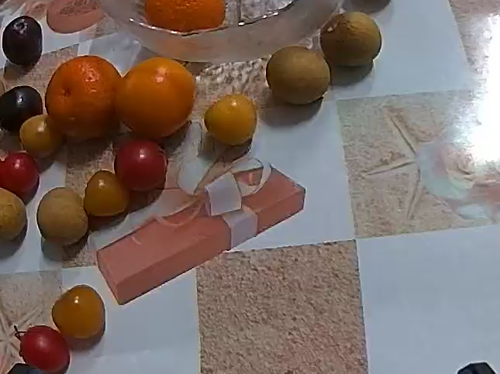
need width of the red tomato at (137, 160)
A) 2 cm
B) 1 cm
A
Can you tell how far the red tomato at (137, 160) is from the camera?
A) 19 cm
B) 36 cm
A
